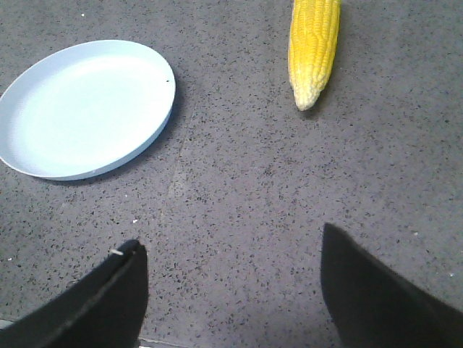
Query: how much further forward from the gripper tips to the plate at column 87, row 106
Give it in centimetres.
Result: 27.7
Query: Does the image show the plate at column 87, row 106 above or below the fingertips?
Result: Above
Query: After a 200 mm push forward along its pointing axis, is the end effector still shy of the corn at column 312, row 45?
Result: Yes
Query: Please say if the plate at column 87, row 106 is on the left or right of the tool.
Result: left
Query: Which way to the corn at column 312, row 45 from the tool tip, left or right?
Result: right
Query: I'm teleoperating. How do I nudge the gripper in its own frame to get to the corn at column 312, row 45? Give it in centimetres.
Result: right: 7.5, up: 5.8, forward: 26.4
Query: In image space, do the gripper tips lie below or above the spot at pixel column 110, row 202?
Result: Below
